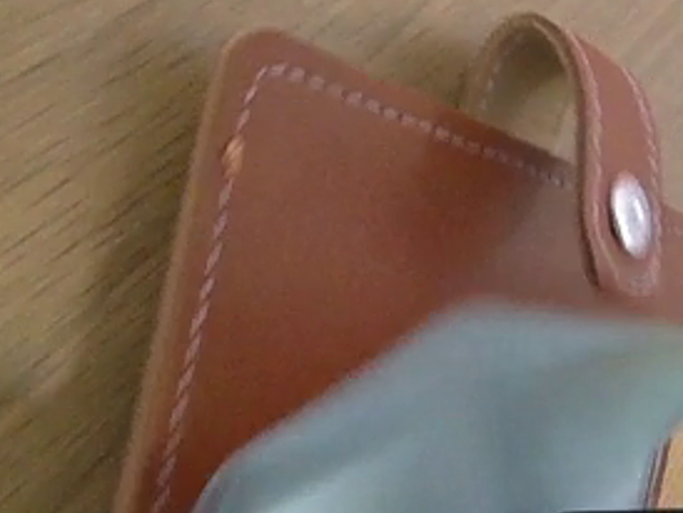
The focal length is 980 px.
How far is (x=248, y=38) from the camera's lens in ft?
0.334

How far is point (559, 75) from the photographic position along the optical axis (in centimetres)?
14.3

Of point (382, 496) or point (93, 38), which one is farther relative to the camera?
point (382, 496)

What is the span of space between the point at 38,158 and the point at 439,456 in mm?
67

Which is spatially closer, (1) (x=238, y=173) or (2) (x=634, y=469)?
(1) (x=238, y=173)

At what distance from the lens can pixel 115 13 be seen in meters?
0.098

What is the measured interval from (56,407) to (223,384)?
1.8 cm

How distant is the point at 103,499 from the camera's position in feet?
0.334

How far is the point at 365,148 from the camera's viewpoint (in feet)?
0.382

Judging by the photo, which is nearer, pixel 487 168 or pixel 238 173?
pixel 238 173

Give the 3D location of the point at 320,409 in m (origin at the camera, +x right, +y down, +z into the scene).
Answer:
(-0.002, 0.018, 0.118)

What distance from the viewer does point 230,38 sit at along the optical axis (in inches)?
4.20

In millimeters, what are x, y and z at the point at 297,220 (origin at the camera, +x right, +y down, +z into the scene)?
(-5, -4, 111)

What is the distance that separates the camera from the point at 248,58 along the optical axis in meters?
0.102

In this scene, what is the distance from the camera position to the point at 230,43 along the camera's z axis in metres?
0.104

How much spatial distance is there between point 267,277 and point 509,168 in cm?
4.2

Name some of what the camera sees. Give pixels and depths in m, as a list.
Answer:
- pale bluish credit card (467, 501): 0.137 m
- card holder (342, 202): 0.115 m
